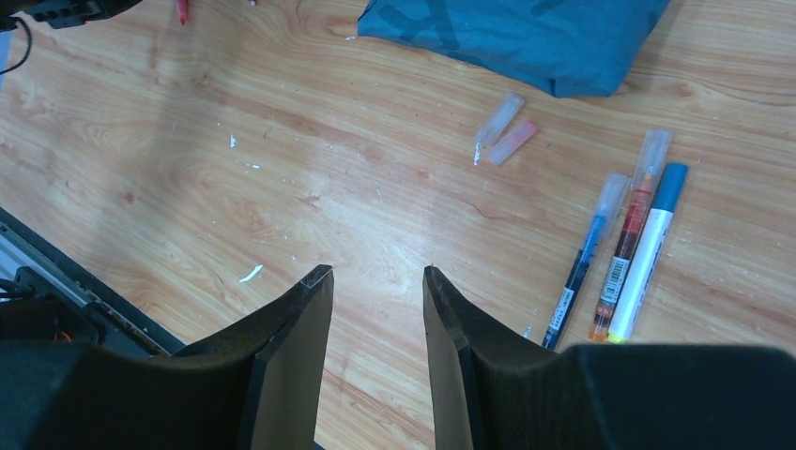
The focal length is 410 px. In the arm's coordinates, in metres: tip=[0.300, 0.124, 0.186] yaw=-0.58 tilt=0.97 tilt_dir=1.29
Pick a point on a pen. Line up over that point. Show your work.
Pen: at (618, 182)
Spot straight below the gripper: (478, 257)
Gap right in the picture ≈ 0.095 m
Gap up in the picture ≈ 0.052 m
Picture right, in the arm's axes = (cos(yaw), sin(yaw)) = (cos(-0.58), sin(-0.58)) = (0.836, -0.548)
Picture up, in the arm's axes = (-sin(yaw), cos(yaw)) = (0.548, 0.836)
Move = gap right × picture right + gap up × picture up = 0.095 × (0.836, -0.548) + 0.052 × (0.548, 0.836) = (0.108, -0.009) m
Target = tip + move = (0.300, 0.124) + (0.108, -0.009) = (0.408, 0.115) m
Length of the move = √(0.108² + (-0.009)²) = 0.108 m
Lined up already (within 0.02 m)? 0.108 ≥ 0.02, so no
